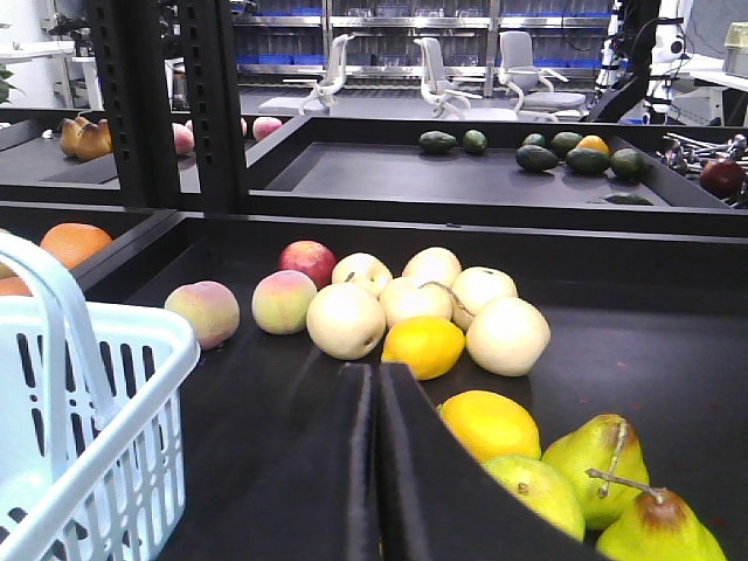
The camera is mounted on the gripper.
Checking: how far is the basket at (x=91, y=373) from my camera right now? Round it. approximately 29 cm
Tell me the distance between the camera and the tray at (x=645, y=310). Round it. approximately 74 cm
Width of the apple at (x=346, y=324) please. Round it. approximately 8 cm
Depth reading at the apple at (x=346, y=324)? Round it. approximately 60 cm
